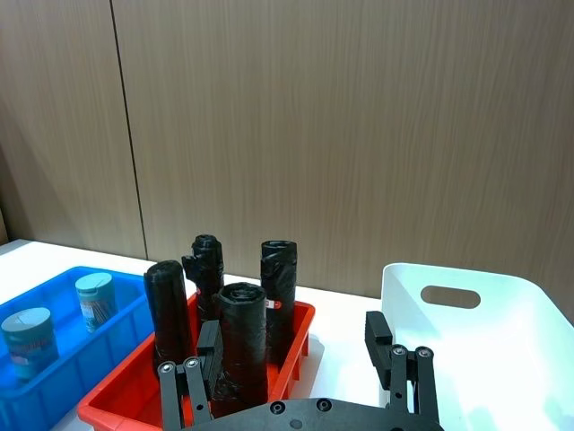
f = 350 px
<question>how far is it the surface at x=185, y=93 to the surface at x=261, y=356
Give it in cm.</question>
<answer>47</answer>
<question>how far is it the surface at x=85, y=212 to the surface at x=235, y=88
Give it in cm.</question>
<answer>45</answer>
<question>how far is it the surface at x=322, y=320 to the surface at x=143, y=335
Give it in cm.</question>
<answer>27</answer>
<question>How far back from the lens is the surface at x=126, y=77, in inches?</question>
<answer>25</answer>
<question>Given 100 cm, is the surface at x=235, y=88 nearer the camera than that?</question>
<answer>Yes.</answer>
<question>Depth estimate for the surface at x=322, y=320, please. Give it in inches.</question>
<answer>22</answer>
